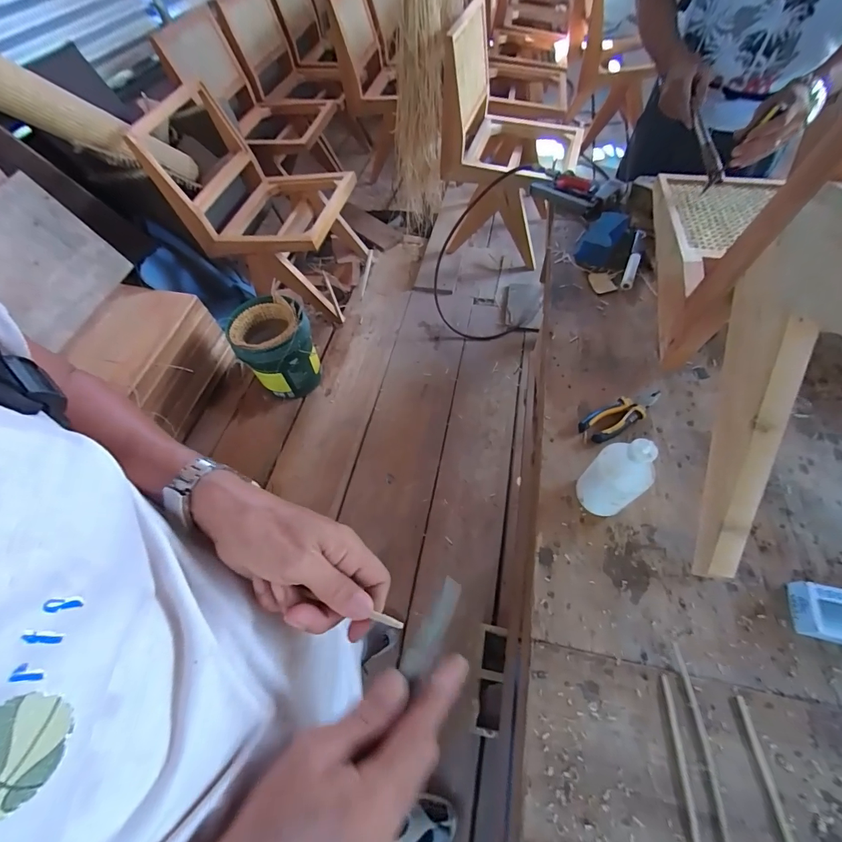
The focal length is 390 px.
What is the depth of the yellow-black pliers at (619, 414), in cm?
67.8
